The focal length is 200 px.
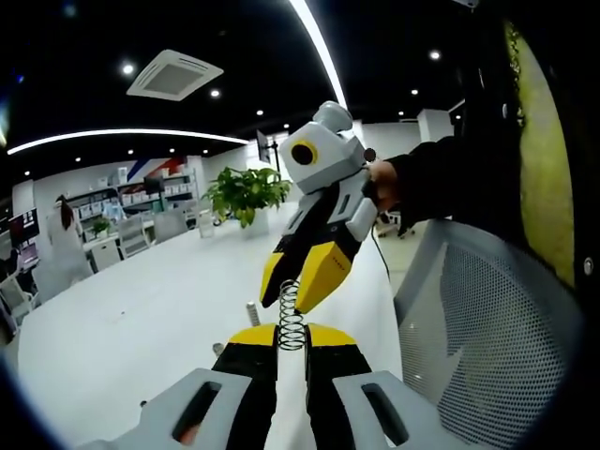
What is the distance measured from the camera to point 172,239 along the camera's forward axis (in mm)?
1102

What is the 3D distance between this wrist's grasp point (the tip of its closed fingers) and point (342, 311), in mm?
239

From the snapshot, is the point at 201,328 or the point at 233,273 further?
the point at 233,273

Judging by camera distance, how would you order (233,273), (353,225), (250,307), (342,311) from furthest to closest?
(233,273), (342,311), (250,307), (353,225)

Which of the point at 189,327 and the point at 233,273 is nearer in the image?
the point at 189,327

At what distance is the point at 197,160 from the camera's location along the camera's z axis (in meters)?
6.197

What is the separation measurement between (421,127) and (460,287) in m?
5.658

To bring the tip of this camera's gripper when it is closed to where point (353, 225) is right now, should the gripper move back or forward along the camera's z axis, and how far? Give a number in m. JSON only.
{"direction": "forward", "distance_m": 0.026}

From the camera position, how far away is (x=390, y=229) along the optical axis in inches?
127.05

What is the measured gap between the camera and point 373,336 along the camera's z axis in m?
0.251

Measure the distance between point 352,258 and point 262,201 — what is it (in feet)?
2.471

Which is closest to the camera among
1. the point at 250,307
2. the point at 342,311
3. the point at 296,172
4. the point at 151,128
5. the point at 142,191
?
the point at 296,172

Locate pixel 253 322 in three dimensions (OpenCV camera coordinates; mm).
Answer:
(-68, 148, 294)

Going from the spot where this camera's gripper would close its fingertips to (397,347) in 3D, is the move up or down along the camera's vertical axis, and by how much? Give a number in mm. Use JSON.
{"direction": "down", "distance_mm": 103}

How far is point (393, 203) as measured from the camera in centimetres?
23.8

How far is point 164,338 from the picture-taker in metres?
0.270

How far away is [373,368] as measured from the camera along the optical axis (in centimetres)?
19.3

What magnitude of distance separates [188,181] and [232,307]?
683.8 cm

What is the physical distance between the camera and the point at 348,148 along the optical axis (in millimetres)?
167

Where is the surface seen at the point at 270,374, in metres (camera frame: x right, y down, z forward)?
(-0.009, 0.054, 0.061)

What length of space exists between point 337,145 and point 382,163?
0.094 metres

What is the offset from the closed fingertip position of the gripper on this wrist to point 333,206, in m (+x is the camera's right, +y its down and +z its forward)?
(0.035, -0.085, 0.083)

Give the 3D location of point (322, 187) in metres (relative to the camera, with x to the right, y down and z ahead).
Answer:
(0.028, -0.047, 0.206)

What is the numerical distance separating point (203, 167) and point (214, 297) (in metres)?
7.250

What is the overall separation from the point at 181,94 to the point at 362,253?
297.7 cm

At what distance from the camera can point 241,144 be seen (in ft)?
19.558
